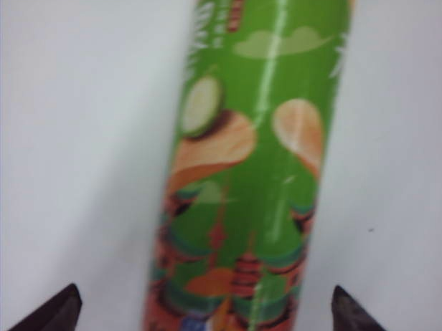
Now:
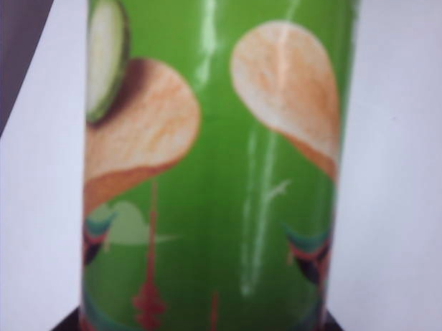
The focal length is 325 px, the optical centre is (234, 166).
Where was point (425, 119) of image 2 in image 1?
out of view
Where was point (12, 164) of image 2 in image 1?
out of view
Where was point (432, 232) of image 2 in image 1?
out of view
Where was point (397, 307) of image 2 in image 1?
[416, 176]
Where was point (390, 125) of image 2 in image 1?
out of view
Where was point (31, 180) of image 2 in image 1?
out of view
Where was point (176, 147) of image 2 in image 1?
moved
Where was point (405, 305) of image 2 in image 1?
[425, 175]
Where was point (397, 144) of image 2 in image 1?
out of view
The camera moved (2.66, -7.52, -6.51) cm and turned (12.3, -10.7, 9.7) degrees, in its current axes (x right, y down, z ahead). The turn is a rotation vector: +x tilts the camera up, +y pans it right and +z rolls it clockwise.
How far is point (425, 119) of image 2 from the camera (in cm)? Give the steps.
Match in image 1: out of view, so can't triangulate
Depth by eye ≈ 24.1 cm
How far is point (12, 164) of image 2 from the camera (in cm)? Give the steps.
Match in image 1: out of view, so can't triangulate
Depth by eye ≈ 30.6 cm
